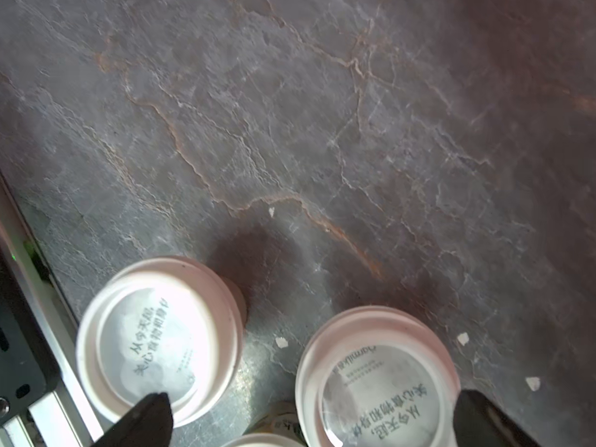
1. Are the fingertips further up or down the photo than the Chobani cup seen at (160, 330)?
Down.
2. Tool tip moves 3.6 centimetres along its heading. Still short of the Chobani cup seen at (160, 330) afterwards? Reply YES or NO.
YES.
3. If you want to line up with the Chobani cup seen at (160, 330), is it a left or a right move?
Left.
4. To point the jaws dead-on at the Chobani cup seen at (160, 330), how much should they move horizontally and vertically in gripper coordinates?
Left by 7.1 centimetres / down by 2.2 centimetres.
